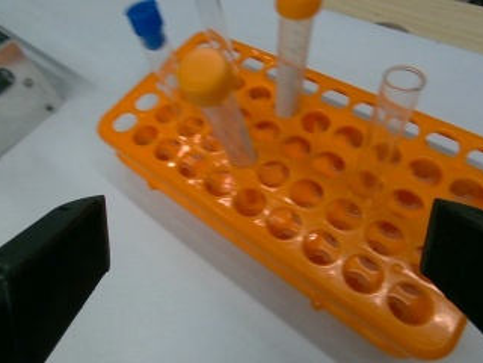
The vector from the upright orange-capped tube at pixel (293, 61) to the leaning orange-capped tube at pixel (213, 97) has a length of 67 mm.
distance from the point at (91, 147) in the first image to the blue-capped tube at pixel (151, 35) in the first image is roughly 158 mm
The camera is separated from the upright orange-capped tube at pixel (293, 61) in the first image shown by 171 mm.
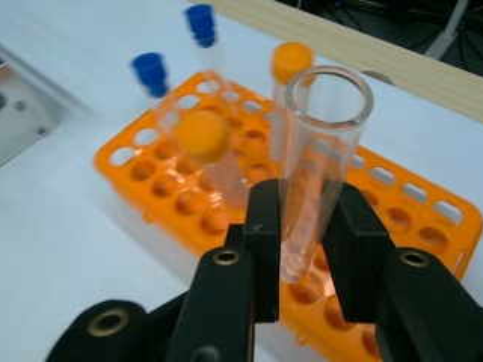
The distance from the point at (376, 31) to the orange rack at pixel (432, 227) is 1592 mm.
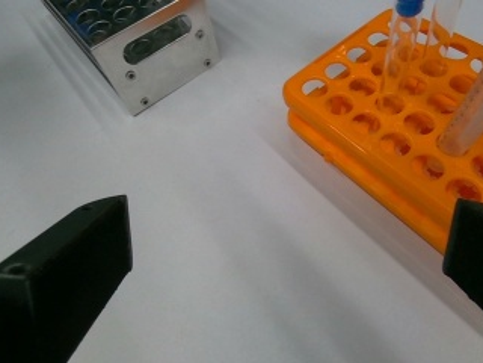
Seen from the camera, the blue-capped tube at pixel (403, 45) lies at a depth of 173 mm.
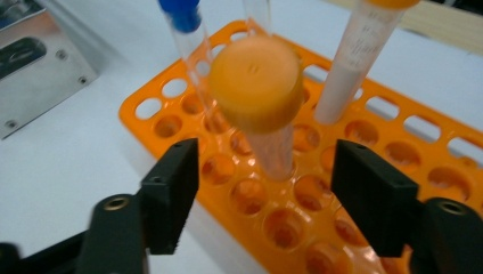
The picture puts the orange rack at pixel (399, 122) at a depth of 136 mm.
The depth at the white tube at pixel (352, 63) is 101 mm.
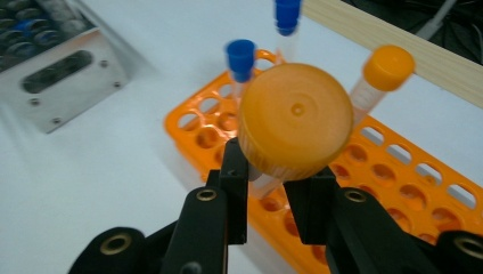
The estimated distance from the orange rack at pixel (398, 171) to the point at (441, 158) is 92 mm.
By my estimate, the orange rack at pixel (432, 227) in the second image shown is 189 mm from the camera.
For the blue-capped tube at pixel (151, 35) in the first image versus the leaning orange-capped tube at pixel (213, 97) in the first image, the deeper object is the blue-capped tube.
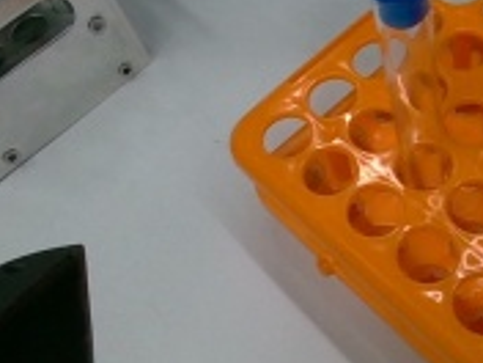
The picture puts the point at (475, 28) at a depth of 212 mm.
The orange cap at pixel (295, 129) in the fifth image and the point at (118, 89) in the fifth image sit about 278 mm from each other.
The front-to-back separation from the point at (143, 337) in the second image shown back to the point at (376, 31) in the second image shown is 1439 mm.
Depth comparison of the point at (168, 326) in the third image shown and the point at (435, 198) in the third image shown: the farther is the point at (168, 326) in the third image shown.
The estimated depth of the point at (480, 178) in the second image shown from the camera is 252 mm.
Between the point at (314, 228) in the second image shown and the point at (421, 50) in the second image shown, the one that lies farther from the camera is the point at (421, 50) in the second image shown.
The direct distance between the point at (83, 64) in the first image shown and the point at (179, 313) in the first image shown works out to 287 mm.
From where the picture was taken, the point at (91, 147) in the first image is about 285 mm away.
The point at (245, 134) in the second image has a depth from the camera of 243 mm.
